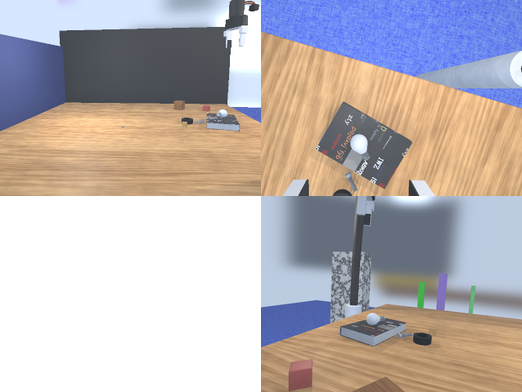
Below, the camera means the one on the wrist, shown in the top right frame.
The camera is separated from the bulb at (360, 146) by 43.6 centimeters.
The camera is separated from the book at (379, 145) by 48.1 centimeters.
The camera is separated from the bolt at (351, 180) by 48.9 centimeters.
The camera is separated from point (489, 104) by 54.7 centimeters.
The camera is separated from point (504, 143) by 55.7 centimeters.
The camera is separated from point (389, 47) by 130.0 centimeters.
